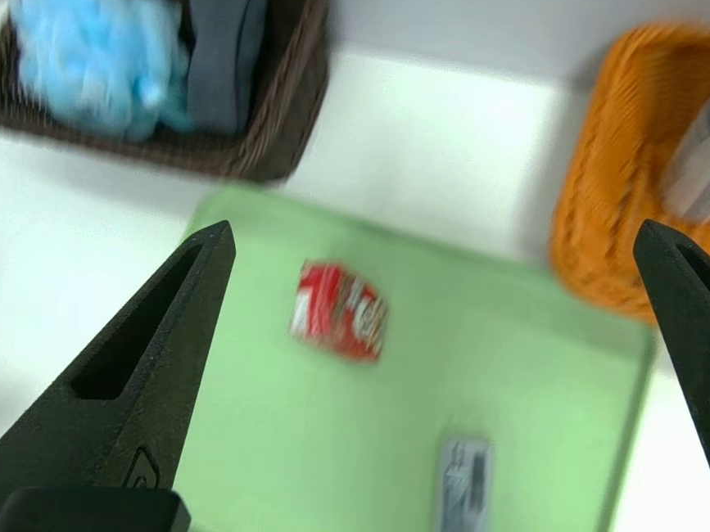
- How far away does the carton at pixel 336,310 sit from the point where this was shot?
- In this image, the depth of the carton at pixel 336,310 is roughly 33.6 centimeters.
- Which has the larger depth value, the spot at pixel 212,250 or the spot at pixel 540,286?
- Of the spot at pixel 212,250 and the spot at pixel 540,286, the more distant from the viewpoint is the spot at pixel 540,286.
- Let me know the depth of the spot at pixel 417,439.
- The spot at pixel 417,439 is at a depth of 37.5 centimeters.
